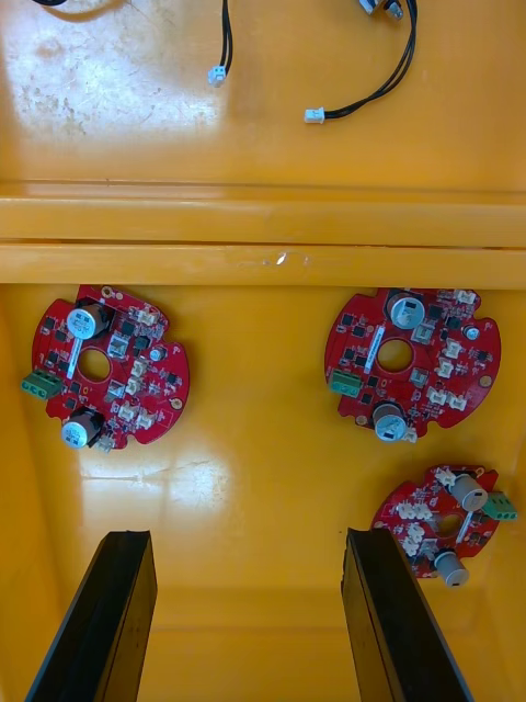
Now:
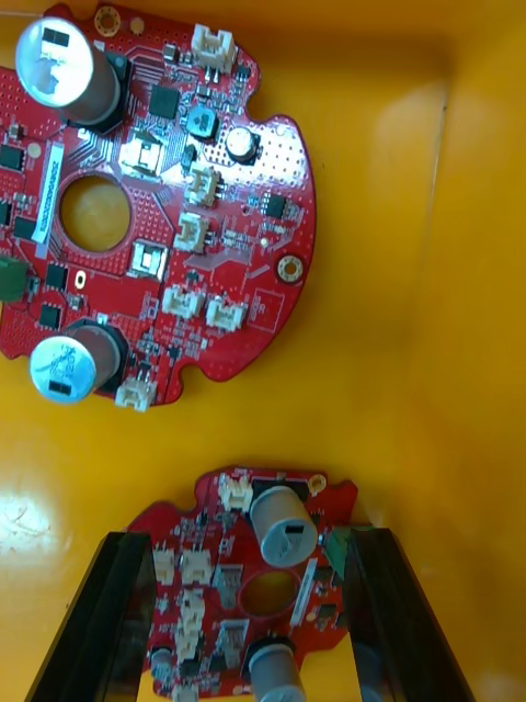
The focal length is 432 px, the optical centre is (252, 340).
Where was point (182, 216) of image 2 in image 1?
[441, 360]
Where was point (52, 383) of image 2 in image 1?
[385, 433]
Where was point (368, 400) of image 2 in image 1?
[507, 431]
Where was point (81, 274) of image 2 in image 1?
[384, 381]
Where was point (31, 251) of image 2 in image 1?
[361, 370]
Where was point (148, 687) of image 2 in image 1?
hidden
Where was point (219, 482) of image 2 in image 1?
[436, 471]
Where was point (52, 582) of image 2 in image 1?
[334, 520]
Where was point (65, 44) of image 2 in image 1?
[413, 307]
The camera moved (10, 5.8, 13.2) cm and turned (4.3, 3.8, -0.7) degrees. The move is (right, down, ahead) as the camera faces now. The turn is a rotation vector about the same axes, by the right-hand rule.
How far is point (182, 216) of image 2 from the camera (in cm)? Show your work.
Same point in image 1: (441, 360)
Lens distortion: small
Corrected for the turn = (441, 360) rotated by (-4.3, -3.8, 0.7) degrees = (408, 394)
Shift in x = 408 - 182 = 226 px
Pixels from centre = 408 - 252 = 156 px
Depth = (focal length · move right - pixels from centre · move ahead) / shift = (432 · 10 - 156 · 13.2) / 226 = (4320 - 2059.2) / 226 = 2260.8 / 226 = 10.0 cm
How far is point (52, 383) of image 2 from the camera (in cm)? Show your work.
Same point in image 1: (385, 433)
Lens distortion: small
Corrected for the turn = (385, 433) rotated by (-4.3, -3.8, 0.7) degrees = (355, 467)
Shift in x = 355 - 52 = 303 px
Pixels from centre = 355 - 252 = 103 px
Depth = (focal length · move right - pixels from centre · move ahead) / shift = (432 · 10 - 103 · 13.2) / 303 = (4320 - 1359.6) / 303 = 2960.4 / 303 = 9.8 cm
